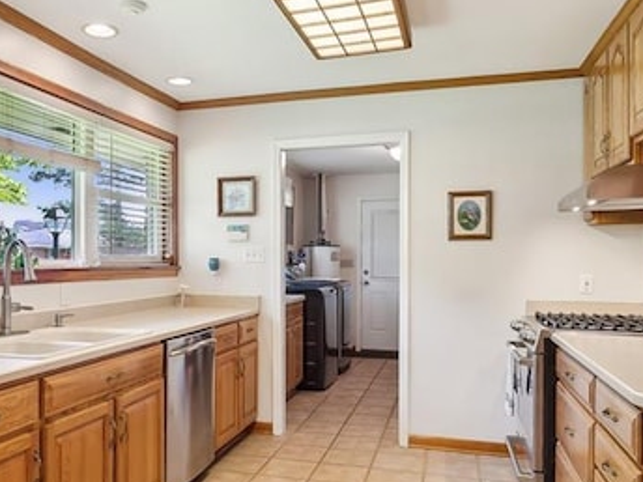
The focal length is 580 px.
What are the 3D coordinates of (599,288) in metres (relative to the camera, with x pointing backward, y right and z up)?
(-3.68, 1.63, -0.29)

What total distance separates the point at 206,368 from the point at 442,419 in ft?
5.39

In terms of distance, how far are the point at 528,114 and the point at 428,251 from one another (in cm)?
102

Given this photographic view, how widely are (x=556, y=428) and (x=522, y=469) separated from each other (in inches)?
16.5

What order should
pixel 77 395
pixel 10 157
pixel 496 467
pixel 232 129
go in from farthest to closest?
1. pixel 232 129
2. pixel 496 467
3. pixel 10 157
4. pixel 77 395

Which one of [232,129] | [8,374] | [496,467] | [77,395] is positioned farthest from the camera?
[232,129]

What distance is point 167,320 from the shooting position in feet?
10.5

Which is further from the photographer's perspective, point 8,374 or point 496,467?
point 496,467

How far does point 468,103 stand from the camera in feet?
12.7

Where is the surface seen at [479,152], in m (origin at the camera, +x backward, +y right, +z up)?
(-3.86, 0.98, 0.56)

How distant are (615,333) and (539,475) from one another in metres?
0.76

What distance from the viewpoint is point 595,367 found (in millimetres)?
2080

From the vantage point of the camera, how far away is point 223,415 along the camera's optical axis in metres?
3.44

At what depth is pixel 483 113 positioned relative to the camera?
12.7ft

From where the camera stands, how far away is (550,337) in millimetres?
2853

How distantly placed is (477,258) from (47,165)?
264 cm

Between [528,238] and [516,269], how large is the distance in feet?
0.68

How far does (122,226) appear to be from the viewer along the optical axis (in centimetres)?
361

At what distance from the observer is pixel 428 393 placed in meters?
3.87

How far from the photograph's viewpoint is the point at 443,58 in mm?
3486

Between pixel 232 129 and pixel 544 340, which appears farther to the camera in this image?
pixel 232 129

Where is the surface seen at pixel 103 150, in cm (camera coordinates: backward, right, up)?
(-342, -133, 55)
